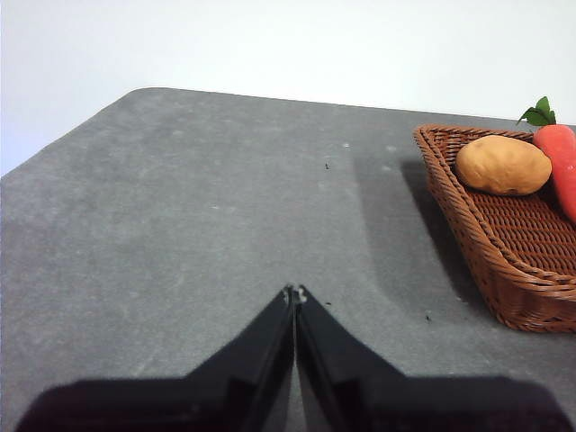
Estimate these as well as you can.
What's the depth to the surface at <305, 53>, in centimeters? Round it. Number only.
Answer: 69
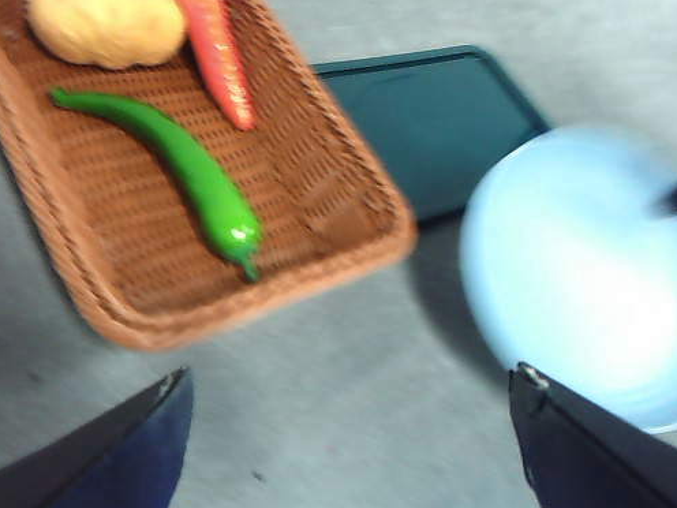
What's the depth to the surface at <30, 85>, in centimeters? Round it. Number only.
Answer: 39
